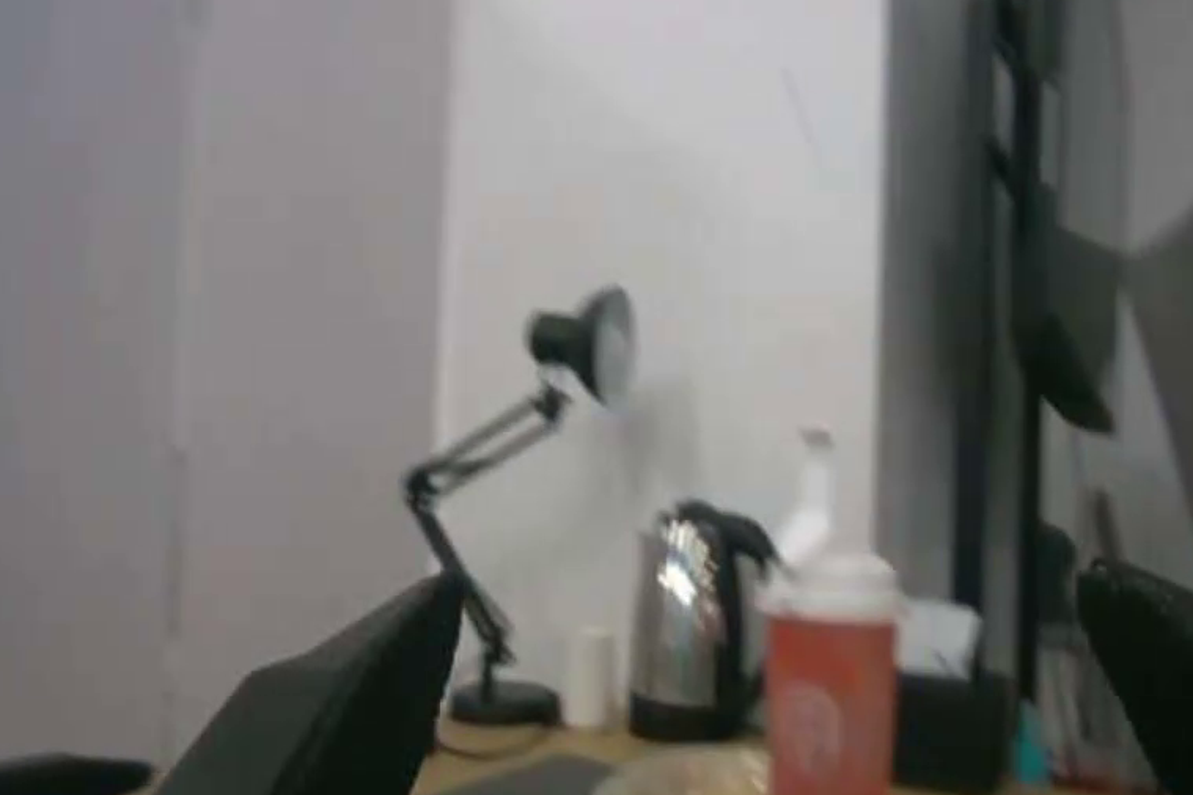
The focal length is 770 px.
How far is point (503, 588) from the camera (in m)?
1.31
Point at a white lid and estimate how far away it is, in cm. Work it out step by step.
Pixel: (843, 588)
Edge pixels: (768, 583), (897, 588)
Apparent size = sqrt((897 - 768)**2 + (588 - 583)**2) = 129 px
True size ~ 7.0 cm
Distance = focal length * true size / apparent size = 770 * 7.0 / 129 = 41.8 cm
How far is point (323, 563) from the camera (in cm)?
127.6
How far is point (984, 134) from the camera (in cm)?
103.6
